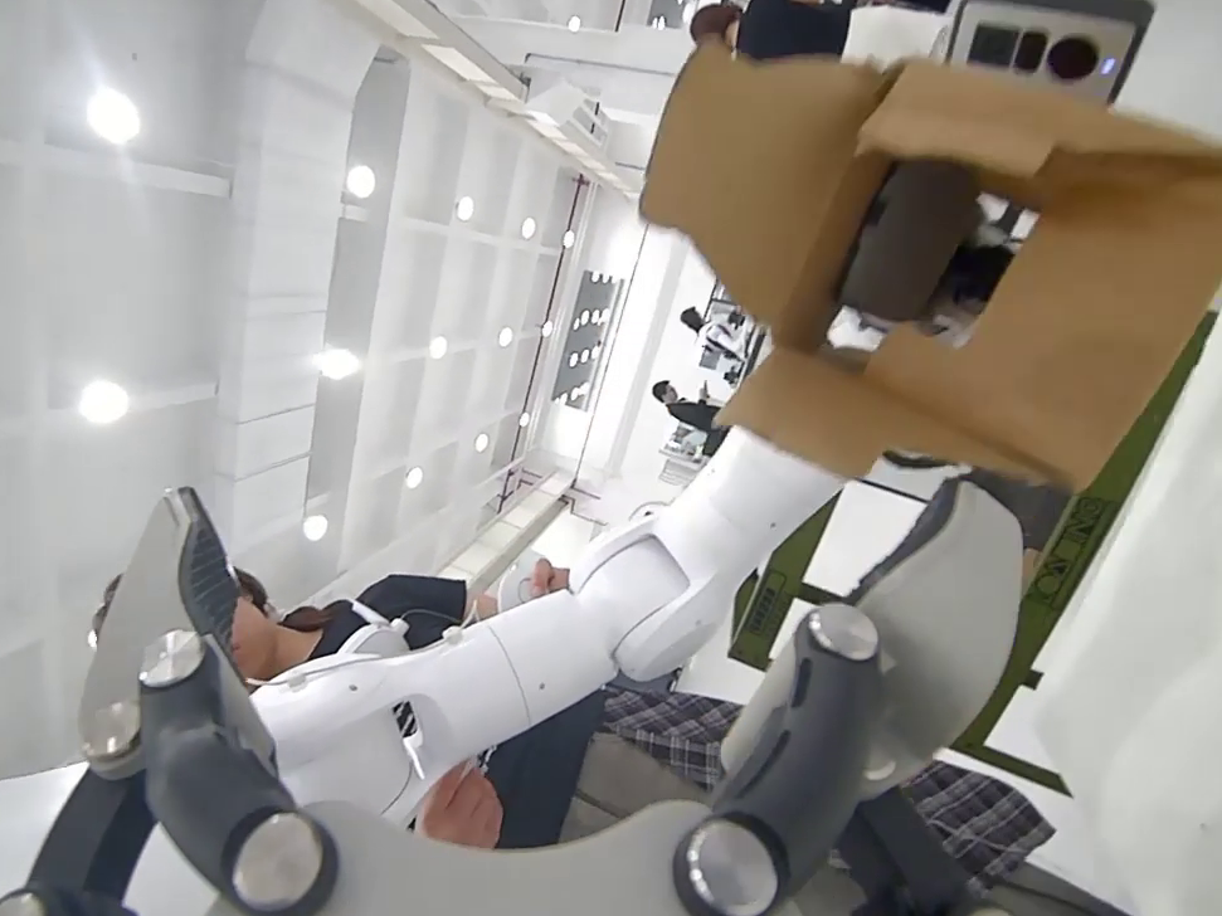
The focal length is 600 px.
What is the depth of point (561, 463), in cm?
702.7
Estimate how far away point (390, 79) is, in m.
4.18
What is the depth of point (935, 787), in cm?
58.1
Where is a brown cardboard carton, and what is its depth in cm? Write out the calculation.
Pixel: (770, 164)
Edge pixels: (868, 468), (992, 73)
Size in pixels = √((992 − 868)² + (468 − 73)²) = 414 px
Real size ≈ 9.1 cm
Depth = focal length × real size ÷ size in pixels = 600 × 9.1 ÷ 414 = 13.2 cm
